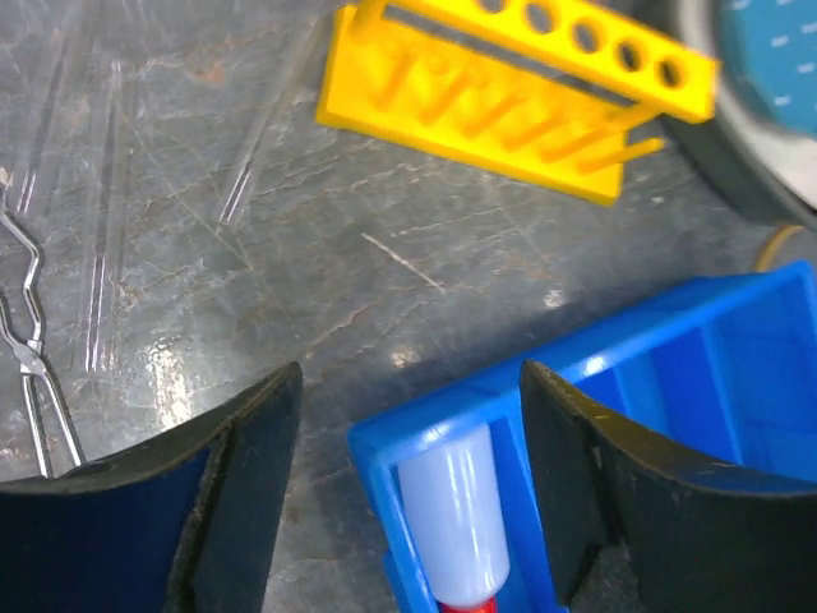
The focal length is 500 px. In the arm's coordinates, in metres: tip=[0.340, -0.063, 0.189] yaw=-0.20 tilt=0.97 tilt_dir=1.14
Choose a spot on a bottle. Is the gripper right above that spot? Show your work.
Bottle: pixel (449, 491)
Going straight down, the gripper lands at: (323, 352)
Error right in the image ≈ 0.064 m
Error up in the image ≈ -0.078 m
Image right, in the arm's axes = (cos(yaw), sin(yaw)) = (cos(-0.20), sin(-0.20)) = (0.980, -0.199)
Image up, in the arm's axes = (-sin(yaw), cos(yaw)) = (0.199, 0.980)
Move = error right · image right + error up · image up = 0.064 · (0.980, -0.199) + (-0.078) · (0.199, 0.980) = (0.047, -0.089) m
Target = tip + move = (0.340, -0.063) + (0.047, -0.089) = (0.387, -0.152) m
Distance to move = √(0.047² + (-0.089)²) = 0.101 m
Lined up (within 0.02 m)? 0.101 ≥ 0.02, so no
